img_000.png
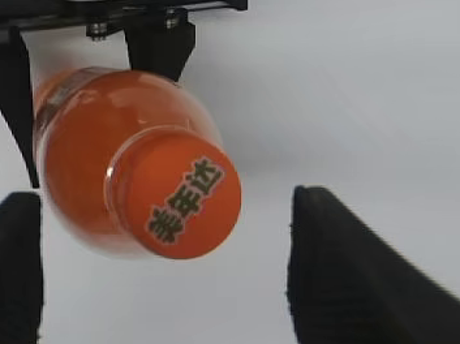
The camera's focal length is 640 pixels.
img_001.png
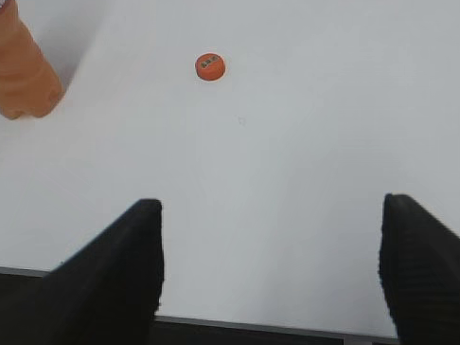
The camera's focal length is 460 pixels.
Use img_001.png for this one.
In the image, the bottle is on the left.
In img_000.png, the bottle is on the left.
